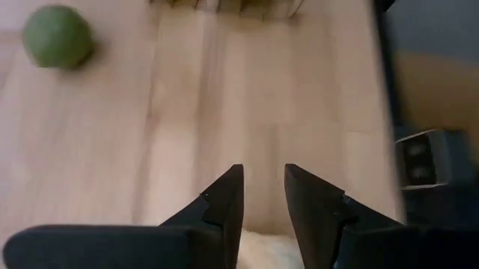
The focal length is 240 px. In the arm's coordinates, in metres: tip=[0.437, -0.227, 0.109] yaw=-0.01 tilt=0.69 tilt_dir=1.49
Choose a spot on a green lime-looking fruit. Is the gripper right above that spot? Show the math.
Green lime-looking fruit: at (57, 32)
Spot straight below the gripper: (245, 200)
Error right in the image ≈ -0.170 m
Error up in the image ≈ 0.140 m
Image right, in the arm's axes = (cos(yaw), sin(yaw)) = (cos(-0.01), sin(-0.01)) = (1.000, -0.010)
Image up, in the arm's axes = (-sin(yaw), cos(yaw)) = (0.010, 1.000)
Move = error right × image right + error up × image up = -0.170 × (1.000, -0.010) + 0.140 × (0.010, 1.000) = (-0.169, 0.142) m
Goal = tip + move = (0.437, -0.227) + (-0.169, 0.142) = (0.268, -0.085) m
Distance to move = √((-0.169)² + 0.142²) = 0.221 m
Lined up (within 0.02 m)? 0.221 ≥ 0.02, so no
